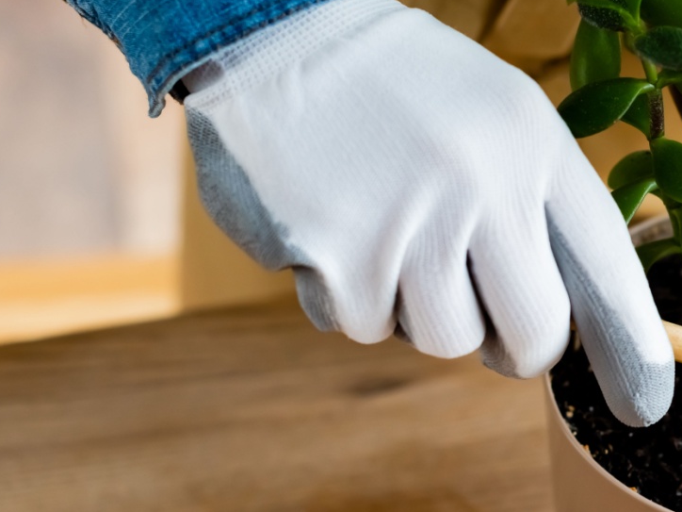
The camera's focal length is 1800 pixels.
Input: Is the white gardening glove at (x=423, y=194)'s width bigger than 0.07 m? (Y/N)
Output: Y
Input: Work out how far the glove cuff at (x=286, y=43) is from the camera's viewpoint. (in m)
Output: 0.546
